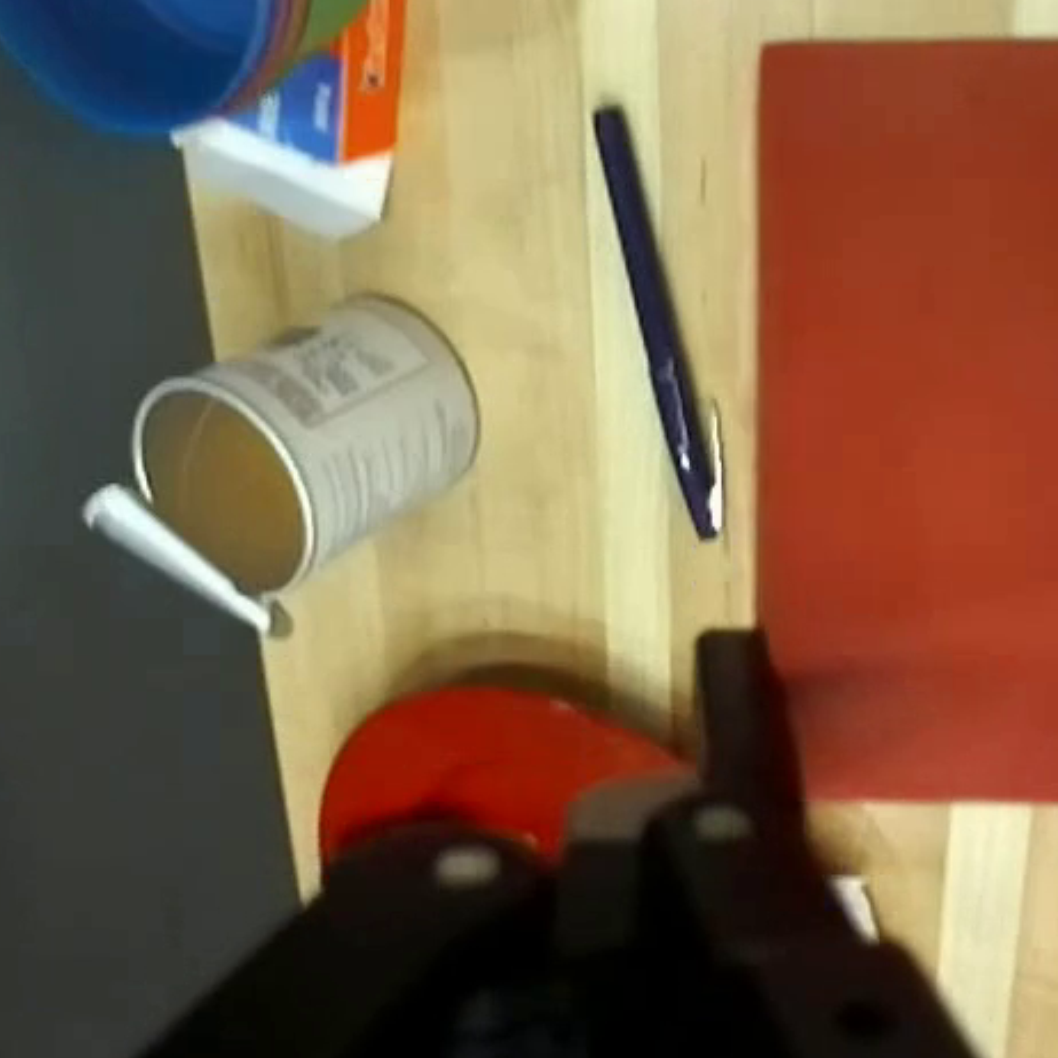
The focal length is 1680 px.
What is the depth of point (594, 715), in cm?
60.0
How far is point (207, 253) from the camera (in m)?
0.614
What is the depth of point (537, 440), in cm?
57.2
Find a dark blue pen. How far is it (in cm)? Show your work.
Position in the image: (695, 445)
Edge pixels: (596, 111), (717, 534)
Span in pixels = sqrt((717 - 596)**2 + (534 - 111)**2) = 440 px
True span ~ 13.5 cm
Depth = focal length * true span / span in pixels = 1680 * 13.5 / 440 = 51.5 cm
